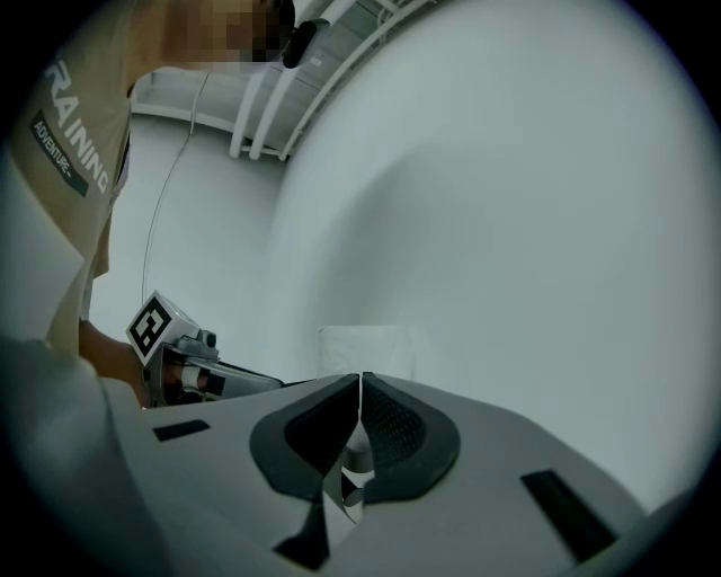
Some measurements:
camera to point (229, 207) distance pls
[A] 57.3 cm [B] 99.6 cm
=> B
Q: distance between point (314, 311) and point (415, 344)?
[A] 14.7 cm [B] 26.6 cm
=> B
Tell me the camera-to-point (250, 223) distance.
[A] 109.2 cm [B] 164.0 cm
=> A
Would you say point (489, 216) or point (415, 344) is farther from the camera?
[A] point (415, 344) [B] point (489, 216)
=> A
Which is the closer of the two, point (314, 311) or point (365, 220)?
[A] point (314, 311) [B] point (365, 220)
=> B
